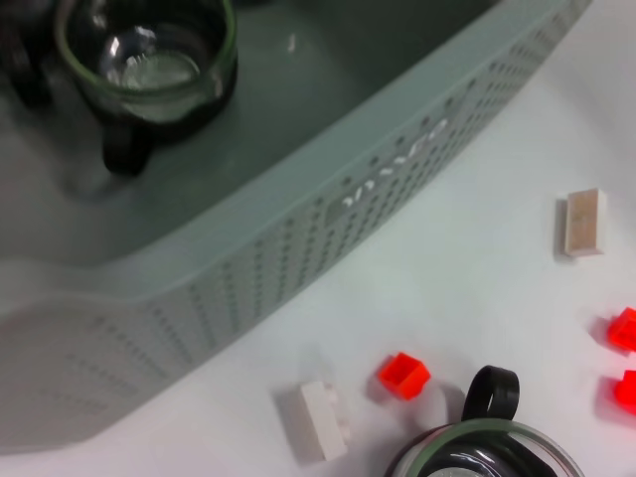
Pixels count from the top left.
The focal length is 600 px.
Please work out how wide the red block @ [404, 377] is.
~0.7 inches

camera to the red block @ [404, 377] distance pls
~10.1 inches

